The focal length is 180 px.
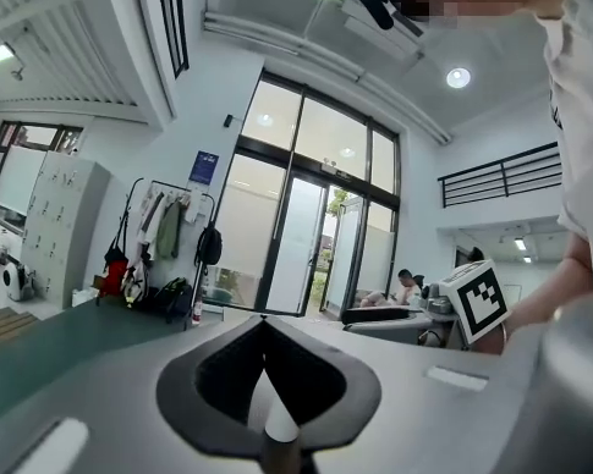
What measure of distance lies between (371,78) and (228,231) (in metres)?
3.966

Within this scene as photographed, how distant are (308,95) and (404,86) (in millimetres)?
2636

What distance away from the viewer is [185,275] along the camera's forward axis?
6.513 ft

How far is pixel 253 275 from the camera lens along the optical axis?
2655mm

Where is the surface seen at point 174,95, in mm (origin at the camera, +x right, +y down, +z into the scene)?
(-1463, -1781, 1614)

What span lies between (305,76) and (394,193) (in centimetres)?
302.1

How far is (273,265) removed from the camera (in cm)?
275.1

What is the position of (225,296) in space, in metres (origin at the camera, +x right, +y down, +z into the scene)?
(-1.006, 0.879, 2.492)

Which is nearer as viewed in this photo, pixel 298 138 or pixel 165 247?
pixel 165 247

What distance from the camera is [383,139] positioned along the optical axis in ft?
12.650

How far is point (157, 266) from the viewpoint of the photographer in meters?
1.842

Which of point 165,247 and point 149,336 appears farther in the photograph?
point 165,247

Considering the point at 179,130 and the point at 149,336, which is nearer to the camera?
the point at 149,336

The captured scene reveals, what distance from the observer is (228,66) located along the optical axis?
7.317 ft

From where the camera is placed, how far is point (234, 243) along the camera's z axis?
8.366ft

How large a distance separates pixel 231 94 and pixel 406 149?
380.2 centimetres

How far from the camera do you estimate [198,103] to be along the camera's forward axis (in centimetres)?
205.1

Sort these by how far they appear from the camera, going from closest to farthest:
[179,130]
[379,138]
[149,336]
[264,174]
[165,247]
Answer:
[149,336] → [165,247] → [179,130] → [264,174] → [379,138]

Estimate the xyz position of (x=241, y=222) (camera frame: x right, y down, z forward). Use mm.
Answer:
(-797, -204, 2595)

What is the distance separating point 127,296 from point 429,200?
18.102 ft

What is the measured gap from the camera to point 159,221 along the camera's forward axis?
1.510 metres

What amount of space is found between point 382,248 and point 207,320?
3.273 meters

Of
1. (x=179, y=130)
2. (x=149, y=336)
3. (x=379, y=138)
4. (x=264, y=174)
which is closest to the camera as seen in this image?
(x=149, y=336)
